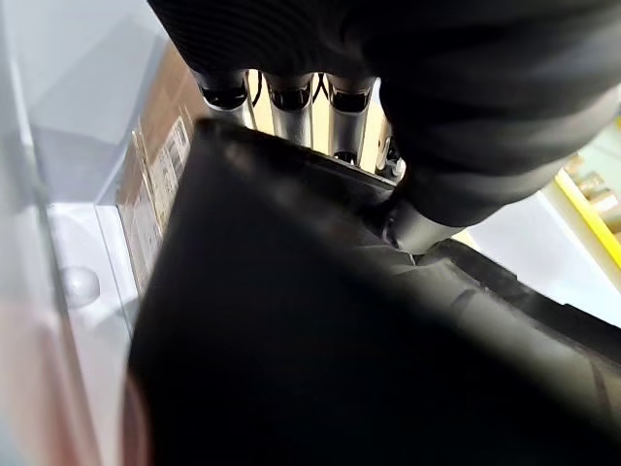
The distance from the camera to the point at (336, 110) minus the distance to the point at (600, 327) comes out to 0.06 metres.
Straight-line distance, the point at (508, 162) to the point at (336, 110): 0.09 metres.
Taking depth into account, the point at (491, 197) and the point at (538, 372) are 0.03 metres apart.
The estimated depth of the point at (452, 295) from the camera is 0.06 metres.
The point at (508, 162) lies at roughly 0.05 metres from the camera.
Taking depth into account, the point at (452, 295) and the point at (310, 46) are 0.06 metres apart.
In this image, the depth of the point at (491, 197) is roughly 0.06 metres.
